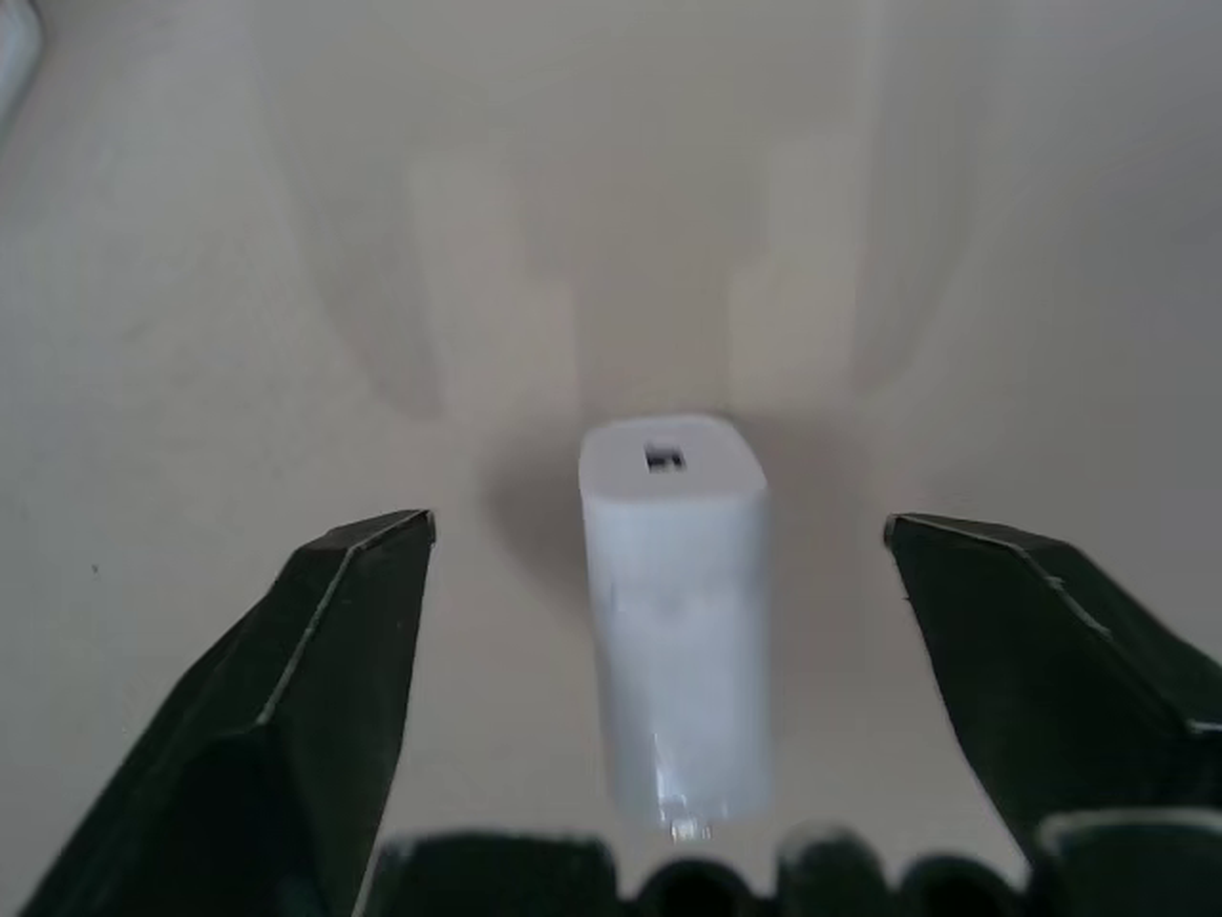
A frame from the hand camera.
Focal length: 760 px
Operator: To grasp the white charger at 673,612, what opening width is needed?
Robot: about 0.9 inches
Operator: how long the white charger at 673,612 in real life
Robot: about 2.3 inches
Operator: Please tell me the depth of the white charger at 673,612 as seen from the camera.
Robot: about 3.7 inches
